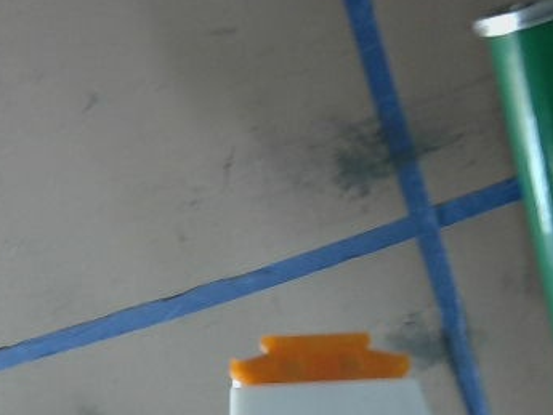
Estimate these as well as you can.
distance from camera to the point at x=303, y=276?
The point at x=303, y=276 sits about 324 millimetres away.

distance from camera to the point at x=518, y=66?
The point at x=518, y=66 sits about 232 millimetres away.

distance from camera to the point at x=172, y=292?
The point at x=172, y=292 sits about 326 millimetres away.

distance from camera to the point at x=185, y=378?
The point at x=185, y=378 sits about 338 millimetres away.

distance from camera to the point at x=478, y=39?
The point at x=478, y=39 sits about 296 millimetres away.

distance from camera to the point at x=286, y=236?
The point at x=286, y=236 sits about 319 millimetres away.

